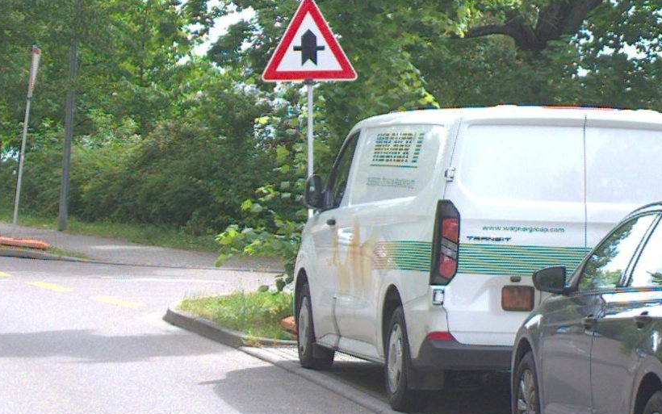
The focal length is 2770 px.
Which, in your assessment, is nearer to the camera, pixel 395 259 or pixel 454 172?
pixel 454 172

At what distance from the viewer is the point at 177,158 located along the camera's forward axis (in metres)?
46.6

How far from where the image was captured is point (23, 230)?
45.2 meters

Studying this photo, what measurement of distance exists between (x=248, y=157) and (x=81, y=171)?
6604mm

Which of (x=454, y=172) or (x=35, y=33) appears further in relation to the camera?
(x=35, y=33)

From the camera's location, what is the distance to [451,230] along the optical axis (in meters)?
16.9

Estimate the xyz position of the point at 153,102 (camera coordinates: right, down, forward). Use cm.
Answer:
(-328, -192, 5104)

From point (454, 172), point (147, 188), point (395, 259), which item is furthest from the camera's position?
point (147, 188)

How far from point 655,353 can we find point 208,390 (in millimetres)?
7883

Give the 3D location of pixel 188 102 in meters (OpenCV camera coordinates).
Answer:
(-2.63, -1.91, 51.00)

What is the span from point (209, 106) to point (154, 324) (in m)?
24.5

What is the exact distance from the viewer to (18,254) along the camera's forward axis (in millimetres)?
39669

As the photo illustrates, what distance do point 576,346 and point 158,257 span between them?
1039 inches

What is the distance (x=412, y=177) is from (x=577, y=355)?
4.77 metres

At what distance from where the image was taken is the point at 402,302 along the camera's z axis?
17.9m

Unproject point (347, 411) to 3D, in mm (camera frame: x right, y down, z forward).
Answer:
(108, 1332, 18102)

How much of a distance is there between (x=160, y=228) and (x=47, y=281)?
10.3 meters

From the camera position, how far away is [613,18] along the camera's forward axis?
1968 inches

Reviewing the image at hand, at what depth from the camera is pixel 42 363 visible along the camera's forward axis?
72.7ft

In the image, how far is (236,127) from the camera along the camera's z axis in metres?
46.1

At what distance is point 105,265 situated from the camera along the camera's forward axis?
126ft

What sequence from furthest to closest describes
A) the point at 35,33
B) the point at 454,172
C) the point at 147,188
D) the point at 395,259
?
the point at 147,188 → the point at 35,33 → the point at 395,259 → the point at 454,172
